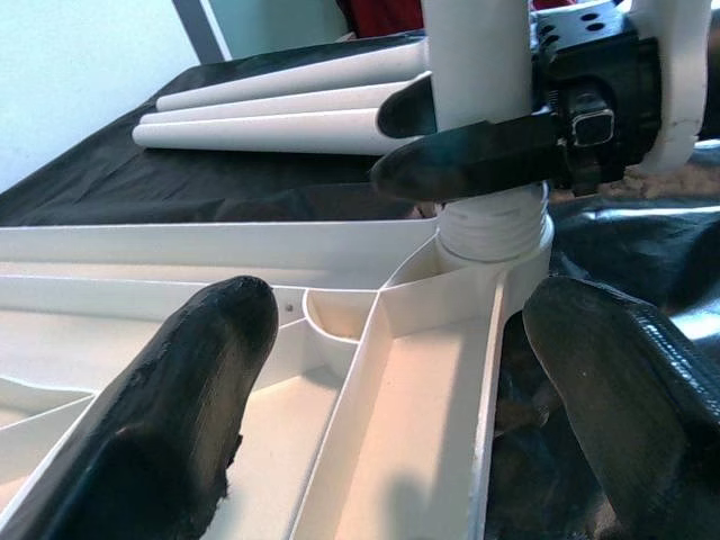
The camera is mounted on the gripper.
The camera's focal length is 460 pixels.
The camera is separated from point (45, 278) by 10.8 in.
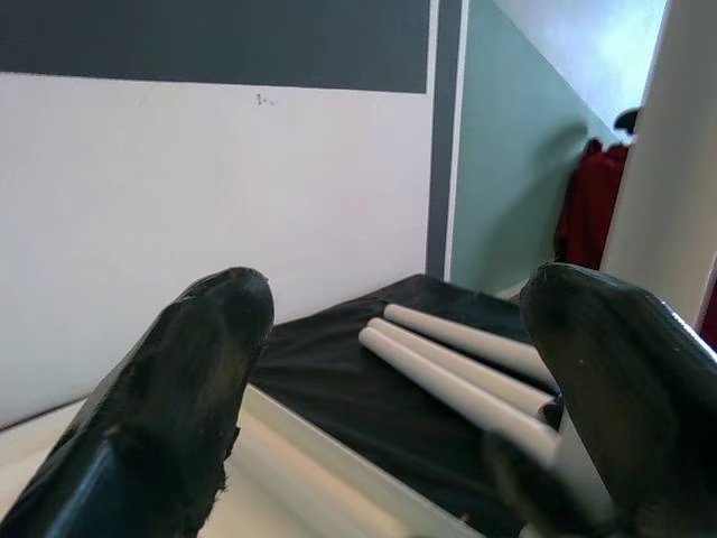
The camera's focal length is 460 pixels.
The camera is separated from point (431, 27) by 30.7 in.
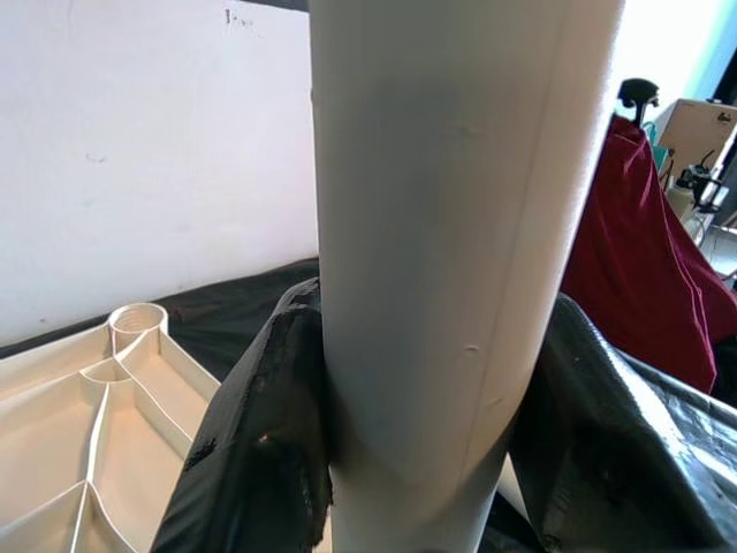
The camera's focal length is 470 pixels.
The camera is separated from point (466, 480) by 2.8 in.
